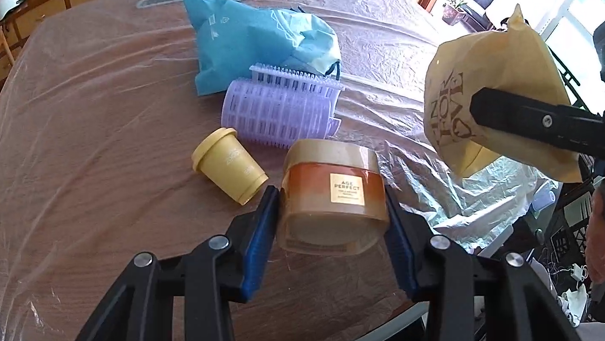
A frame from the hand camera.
pixel of the purple ribbed roller: (283, 109)
blue pouch position in the image: (254, 41)
pixel of the orange cream jar: (335, 194)
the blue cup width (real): Blue cup not found
